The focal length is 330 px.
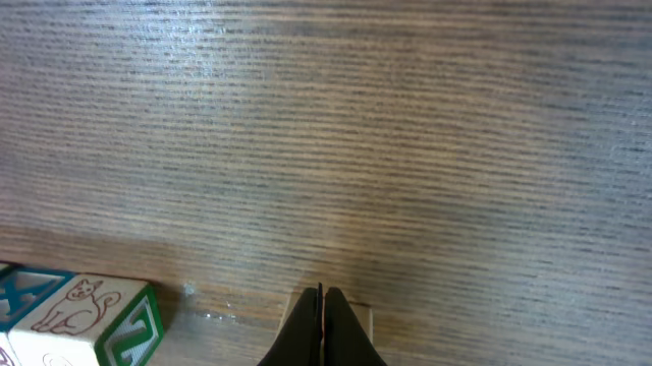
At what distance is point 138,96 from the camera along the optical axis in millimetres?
97

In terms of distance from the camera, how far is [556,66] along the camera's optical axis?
0.079 meters

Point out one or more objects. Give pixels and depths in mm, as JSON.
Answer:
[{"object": "end cube", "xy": [87, 315], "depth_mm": 108}]

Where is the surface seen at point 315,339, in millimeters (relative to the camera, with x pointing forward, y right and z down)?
(69, -2, 33)

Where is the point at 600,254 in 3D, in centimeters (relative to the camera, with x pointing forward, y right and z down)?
(9.7, 8.2, 2.2)

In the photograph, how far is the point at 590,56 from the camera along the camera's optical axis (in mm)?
78

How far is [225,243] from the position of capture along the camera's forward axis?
0.373 feet

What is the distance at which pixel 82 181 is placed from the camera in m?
0.112

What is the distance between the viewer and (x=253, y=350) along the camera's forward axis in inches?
5.24

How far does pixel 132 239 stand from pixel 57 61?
0.202 feet

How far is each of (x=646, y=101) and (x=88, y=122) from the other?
0.507 ft

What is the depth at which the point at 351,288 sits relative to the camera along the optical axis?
0.114 meters

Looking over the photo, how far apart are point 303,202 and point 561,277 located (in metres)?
0.083

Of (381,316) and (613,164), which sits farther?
(381,316)

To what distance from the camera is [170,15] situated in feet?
0.286

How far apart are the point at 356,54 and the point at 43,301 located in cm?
13.3

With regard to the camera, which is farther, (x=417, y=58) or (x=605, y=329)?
(x=605, y=329)
